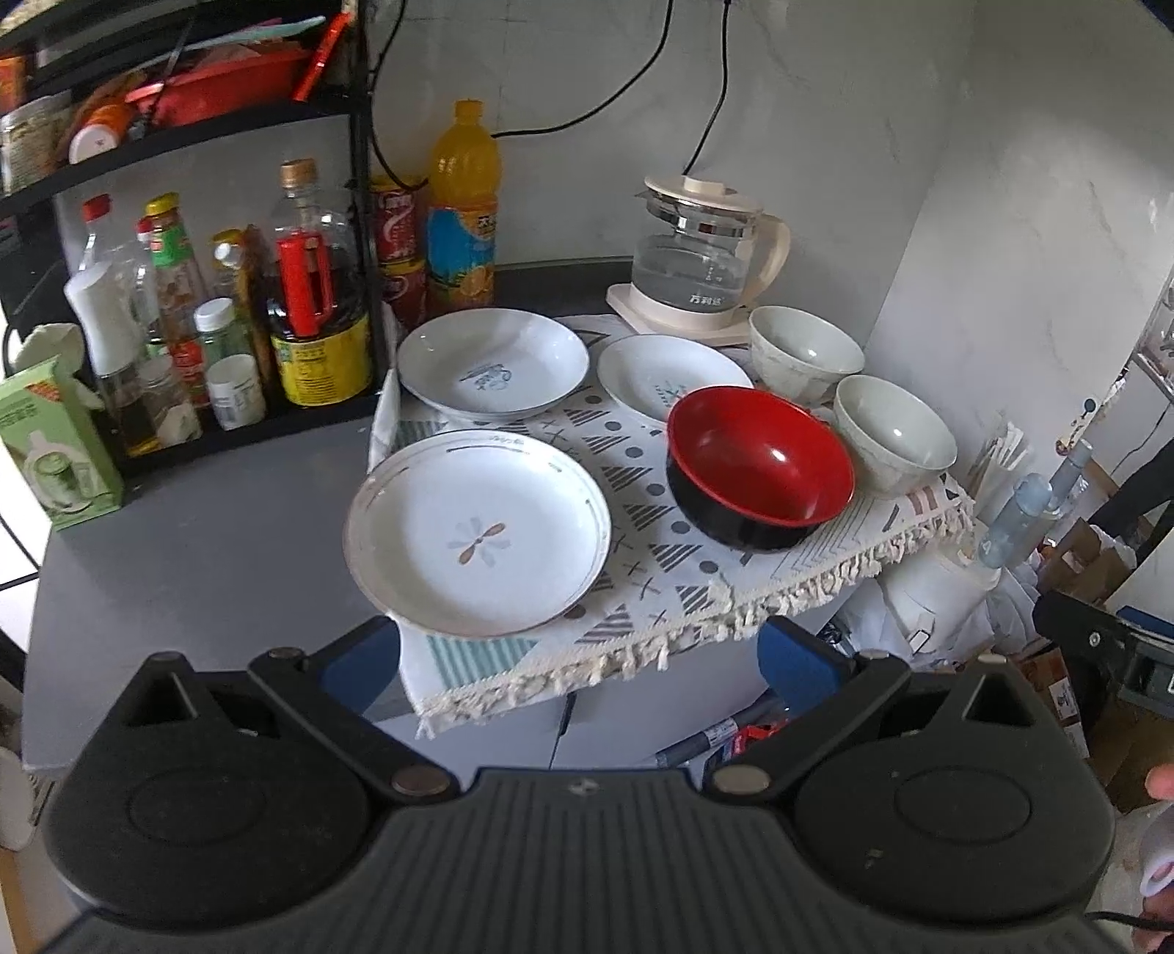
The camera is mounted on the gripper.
Compared with the spot now at the image centre, does the white bowl at (894, 459) slip out of the picture earlier or later when the camera turns right? -> later
Is a right pan the correct fix for the white bowl at (894, 459) being off-centre? -> yes
